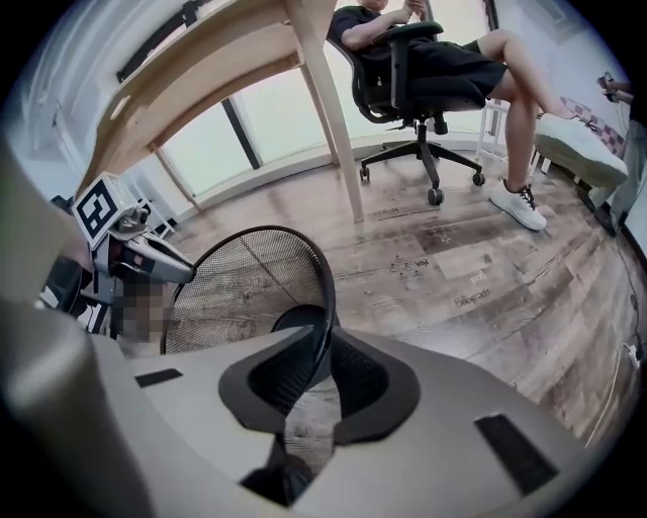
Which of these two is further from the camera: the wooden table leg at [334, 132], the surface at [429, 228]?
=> surface at [429, 228]
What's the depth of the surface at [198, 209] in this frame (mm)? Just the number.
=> 1108
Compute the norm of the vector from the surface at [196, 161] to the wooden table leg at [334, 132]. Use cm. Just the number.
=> 151.4
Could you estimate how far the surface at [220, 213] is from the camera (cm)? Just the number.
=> 96.5
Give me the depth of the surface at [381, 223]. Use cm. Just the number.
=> 53.7
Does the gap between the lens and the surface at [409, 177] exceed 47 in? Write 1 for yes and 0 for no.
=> 0
